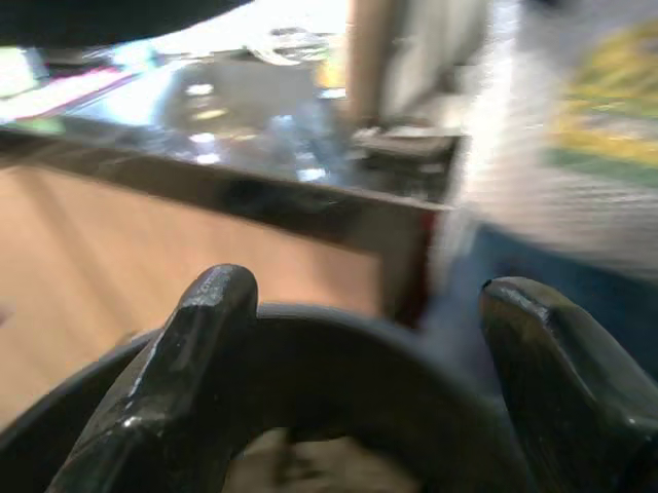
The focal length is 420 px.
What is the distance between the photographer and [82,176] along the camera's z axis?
2.703ft

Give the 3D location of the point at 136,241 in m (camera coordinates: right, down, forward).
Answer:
(-0.408, -0.004, 0.860)

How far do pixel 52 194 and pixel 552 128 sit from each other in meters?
0.983

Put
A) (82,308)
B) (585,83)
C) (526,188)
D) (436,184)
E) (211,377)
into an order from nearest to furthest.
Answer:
1. (211,377)
2. (585,83)
3. (526,188)
4. (436,184)
5. (82,308)

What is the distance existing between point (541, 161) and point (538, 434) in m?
0.227

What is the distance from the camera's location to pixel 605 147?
0.237 m

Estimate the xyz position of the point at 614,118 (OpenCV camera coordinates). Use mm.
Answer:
(150, -67, 226)

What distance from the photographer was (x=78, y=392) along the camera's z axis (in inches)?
10.37

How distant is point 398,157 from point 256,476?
0.383 m

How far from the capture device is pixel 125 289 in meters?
1.001

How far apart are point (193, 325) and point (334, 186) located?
46.2 centimetres

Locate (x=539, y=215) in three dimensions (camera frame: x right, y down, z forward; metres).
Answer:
(0.140, -0.020, 0.288)

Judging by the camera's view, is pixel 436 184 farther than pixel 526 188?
Yes

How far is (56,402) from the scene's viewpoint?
0.256 meters

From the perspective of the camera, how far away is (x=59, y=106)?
89.1 cm

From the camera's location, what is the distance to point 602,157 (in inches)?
9.48

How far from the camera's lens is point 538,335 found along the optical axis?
2.98 inches

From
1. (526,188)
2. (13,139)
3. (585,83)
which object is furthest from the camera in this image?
(13,139)

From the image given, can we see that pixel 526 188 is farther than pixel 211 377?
Yes

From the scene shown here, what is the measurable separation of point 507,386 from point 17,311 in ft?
3.832

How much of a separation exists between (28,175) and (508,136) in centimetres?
99.4

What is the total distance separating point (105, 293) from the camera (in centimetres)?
108.4

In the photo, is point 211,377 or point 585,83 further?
point 585,83
